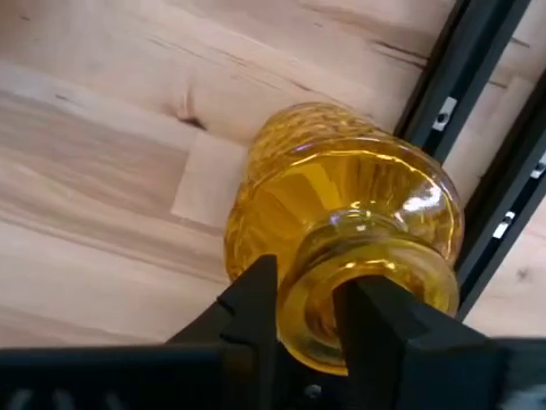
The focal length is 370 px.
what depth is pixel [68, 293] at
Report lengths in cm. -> 19.7 cm
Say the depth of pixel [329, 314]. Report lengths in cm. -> 9.0 cm
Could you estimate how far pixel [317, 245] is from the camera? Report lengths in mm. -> 93 mm
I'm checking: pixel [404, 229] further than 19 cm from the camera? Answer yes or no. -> No
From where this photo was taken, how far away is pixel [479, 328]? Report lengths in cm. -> 21.5 cm
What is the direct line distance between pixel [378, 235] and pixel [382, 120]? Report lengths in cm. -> 10.1 cm
